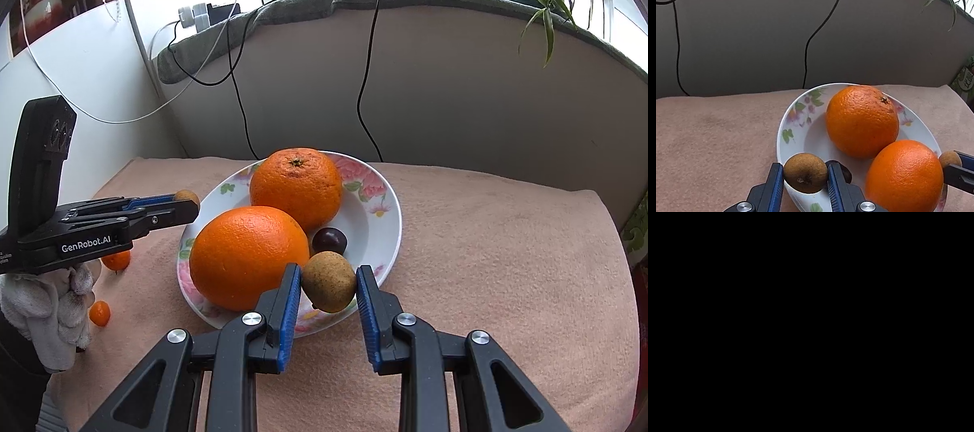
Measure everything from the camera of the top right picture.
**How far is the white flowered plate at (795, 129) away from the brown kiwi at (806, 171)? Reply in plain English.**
They're about 71 millimetres apart.

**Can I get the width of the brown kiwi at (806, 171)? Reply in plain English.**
I'd say 26 millimetres.

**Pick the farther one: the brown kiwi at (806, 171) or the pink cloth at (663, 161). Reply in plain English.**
The pink cloth, I'd say.

